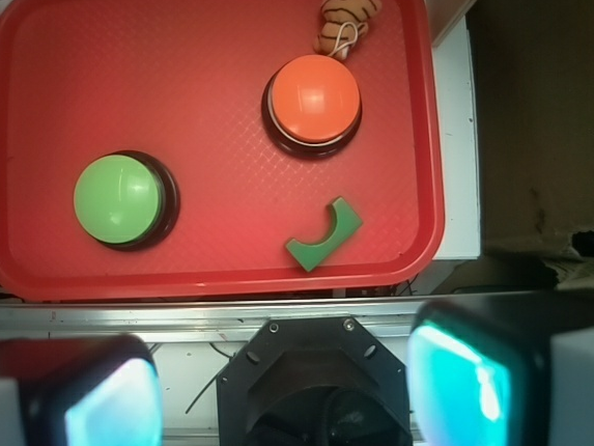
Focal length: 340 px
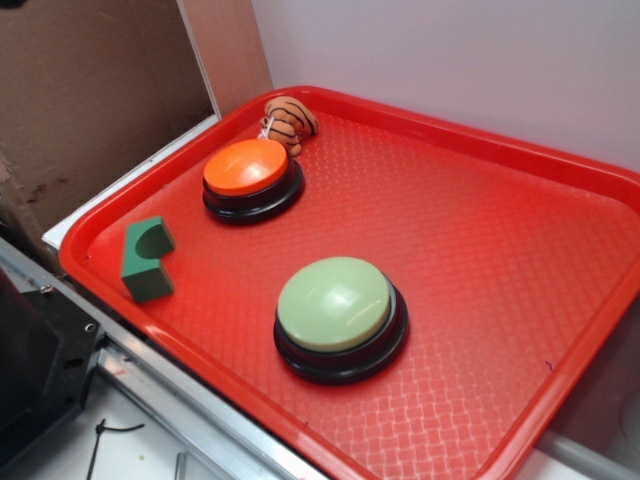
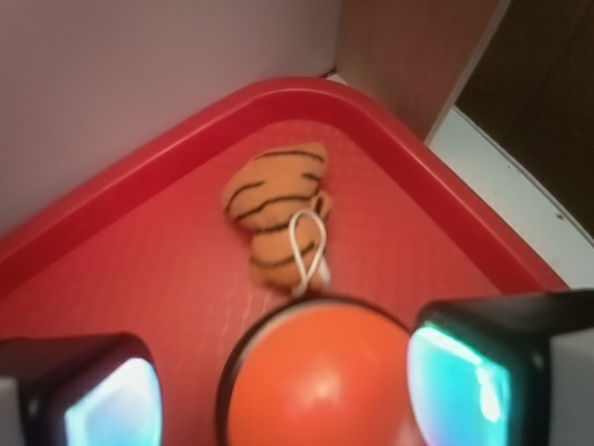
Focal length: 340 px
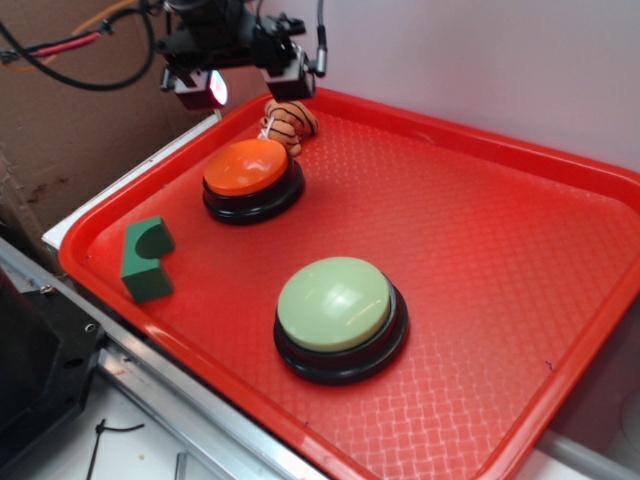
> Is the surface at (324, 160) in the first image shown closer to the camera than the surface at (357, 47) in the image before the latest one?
No
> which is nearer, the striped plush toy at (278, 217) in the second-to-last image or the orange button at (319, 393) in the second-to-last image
orange button
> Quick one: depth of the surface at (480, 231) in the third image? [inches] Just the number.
6.0
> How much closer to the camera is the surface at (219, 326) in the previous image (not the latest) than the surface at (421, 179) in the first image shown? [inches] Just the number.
6.6
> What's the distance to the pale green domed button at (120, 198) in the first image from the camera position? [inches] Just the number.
10.4
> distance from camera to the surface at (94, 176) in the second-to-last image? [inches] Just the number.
6.0
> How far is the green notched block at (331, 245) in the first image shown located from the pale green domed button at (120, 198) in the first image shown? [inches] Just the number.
6.8
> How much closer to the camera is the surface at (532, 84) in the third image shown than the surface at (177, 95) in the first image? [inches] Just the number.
4.6
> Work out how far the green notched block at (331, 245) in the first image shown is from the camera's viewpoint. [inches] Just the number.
11.2
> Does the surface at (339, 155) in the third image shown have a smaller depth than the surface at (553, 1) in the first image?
Yes
